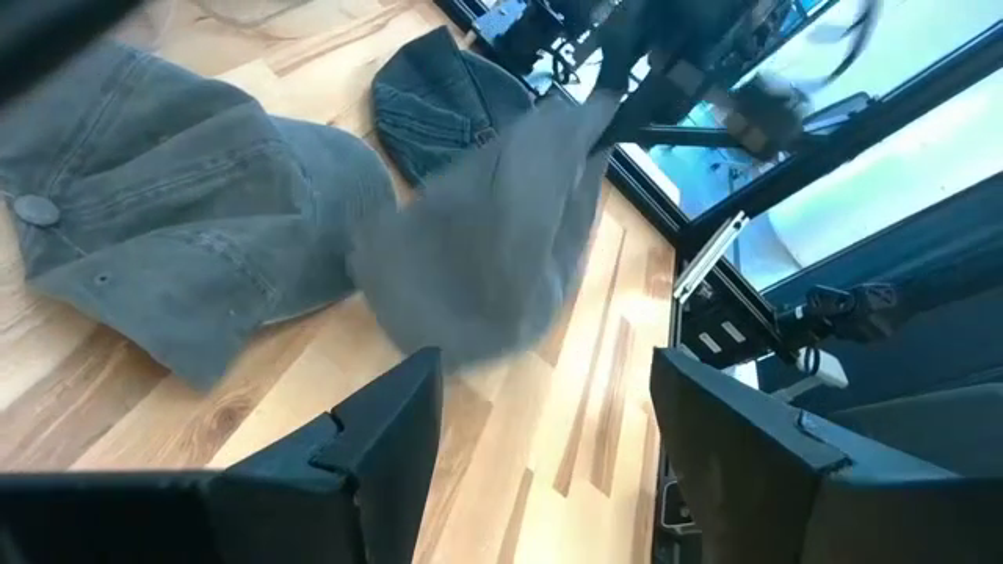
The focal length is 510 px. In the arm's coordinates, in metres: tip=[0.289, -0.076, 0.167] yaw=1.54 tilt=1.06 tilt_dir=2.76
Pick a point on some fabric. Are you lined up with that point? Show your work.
Fabric: at (464, 260)
Spot straight below the gripper: (296, 533)
Error right in the picture ≈ 0.045 m
Error up in the picture ≈ 0.142 m
Picture right, in the arm's axes = (cos(yaw), sin(yaw)) = (cos(1.54), sin(1.54)) = (0.031, 1.000)
Picture up, in the arm's axes = (-sin(yaw), cos(yaw)) = (-1.000, 0.031)
Move = error right × picture right + error up × picture up = 0.045 × (0.031, 1.000) + 0.142 × (-1.000, 0.031) = (-0.141, 0.049) m
Goal = tip + move = (0.289, -0.076) + (-0.141, 0.049) = (0.148, -0.027) m
Distance to move = √((-0.141)² + 0.049²) = 0.149 m
Lined up (within 0.02 m)? 0.149 ≥ 0.02, so no
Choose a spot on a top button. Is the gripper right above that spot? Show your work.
Top button: at (36, 210)
Spot straight below the gripper: (296, 533)
Error right in the picture ≈ -0.167 m
Error up in the picture ≈ 0.129 m
Picture right, in the arm's axes = (cos(yaw), sin(yaw)) = (cos(1.54), sin(1.54)) = (0.031, 1.000)
Picture up, in the arm's axes = (-sin(yaw), cos(yaw)) = (-1.000, 0.031)
Move = error right × picture right + error up × picture up = -0.167 × (0.031, 1.000) + 0.129 × (-1.000, 0.031) = (-0.134, -0.163) m
Goal = tip + move = (0.289, -0.076) + (-0.134, -0.163) = (0.155, -0.239) m
Distance to move = √((-0.134)² + (-0.163)²) = 0.211 m
Lined up (within 0.02 m)? 0.211 ≥ 0.02, so no
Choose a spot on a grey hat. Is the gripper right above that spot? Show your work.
Grey hat: at (190, 201)
Spot straight below the gripper: (296, 533)
Error right in the picture ≈ -0.106 m
Error up in the picture ≈ 0.149 m
Picture right, in the arm's axes = (cos(yaw), sin(yaw)) = (cos(1.54), sin(1.54)) = (0.031, 1.000)
Picture up, in the arm's axes = (-sin(yaw), cos(yaw)) = (-1.000, 0.031)
Move = error right × picture right + error up × picture up = -0.106 × (0.031, 1.000) + 0.149 × (-1.000, 0.031) = (-0.152, -0.101) m
Goal = tip + move = (0.289, -0.076) + (-0.152, -0.101) = (0.137, -0.177) m
Distance to move = √((-0.152)² + (-0.101)²) = 0.182 m
Lined up (within 0.02 m)? 0.182 ≥ 0.02, so no
